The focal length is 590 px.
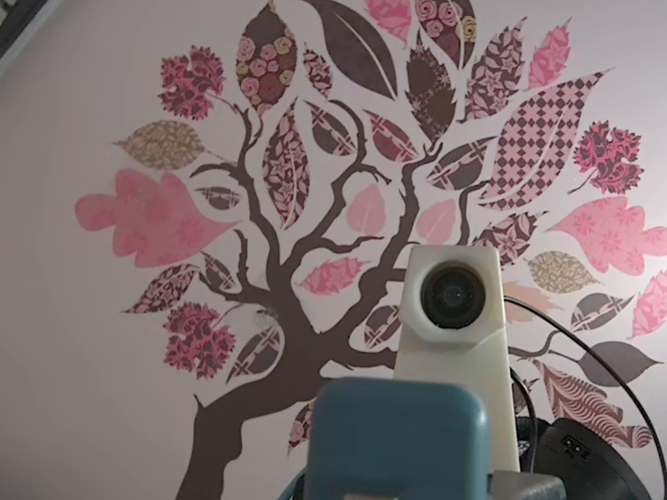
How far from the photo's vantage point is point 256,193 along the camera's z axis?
2.336 feet

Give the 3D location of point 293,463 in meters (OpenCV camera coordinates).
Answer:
(-0.045, 0.233, 0.675)

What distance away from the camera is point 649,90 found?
2.293 feet

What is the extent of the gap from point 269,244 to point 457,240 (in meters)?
0.22

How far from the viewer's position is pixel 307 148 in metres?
0.71

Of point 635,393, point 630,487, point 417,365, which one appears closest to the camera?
point 417,365

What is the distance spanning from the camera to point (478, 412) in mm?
88

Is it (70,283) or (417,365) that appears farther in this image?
(70,283)

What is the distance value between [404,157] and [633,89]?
0.942ft

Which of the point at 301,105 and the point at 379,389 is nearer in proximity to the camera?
the point at 379,389

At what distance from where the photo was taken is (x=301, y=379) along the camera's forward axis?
685 millimetres

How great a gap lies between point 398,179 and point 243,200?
0.612 ft

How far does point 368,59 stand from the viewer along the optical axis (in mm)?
723

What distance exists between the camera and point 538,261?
2.247ft

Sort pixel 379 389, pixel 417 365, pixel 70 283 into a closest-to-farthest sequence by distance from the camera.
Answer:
pixel 379 389
pixel 417 365
pixel 70 283

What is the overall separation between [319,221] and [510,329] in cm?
25.5

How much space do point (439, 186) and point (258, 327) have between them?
0.27 metres

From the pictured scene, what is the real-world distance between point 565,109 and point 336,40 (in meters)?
0.29

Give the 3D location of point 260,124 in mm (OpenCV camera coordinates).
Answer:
(-84, -139, 721)

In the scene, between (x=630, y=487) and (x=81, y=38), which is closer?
(x=630, y=487)

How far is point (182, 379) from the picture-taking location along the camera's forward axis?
2.268 feet

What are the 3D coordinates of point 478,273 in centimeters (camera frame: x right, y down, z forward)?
(4.9, 0.8, 19.3)

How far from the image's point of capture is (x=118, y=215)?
0.72m
